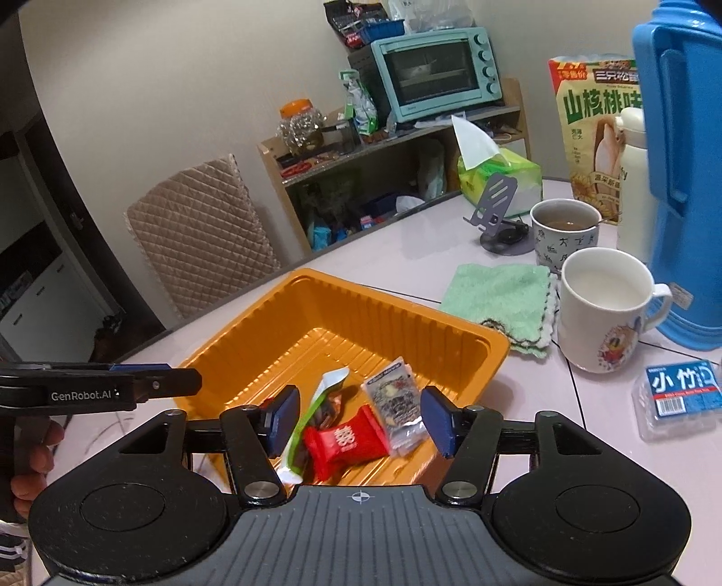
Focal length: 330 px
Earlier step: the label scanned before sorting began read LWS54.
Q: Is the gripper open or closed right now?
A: It is open.
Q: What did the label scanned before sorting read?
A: LWS54
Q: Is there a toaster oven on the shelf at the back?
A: Yes, a teal toaster oven sits on top of the shelf.
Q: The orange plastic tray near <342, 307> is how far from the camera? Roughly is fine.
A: about 366 mm
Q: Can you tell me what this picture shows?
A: A black gripper is held over a white table with an orange bin of small packets, two mugs, a green cloth and a blue pitcher, with a toaster oven on a shelf behind.
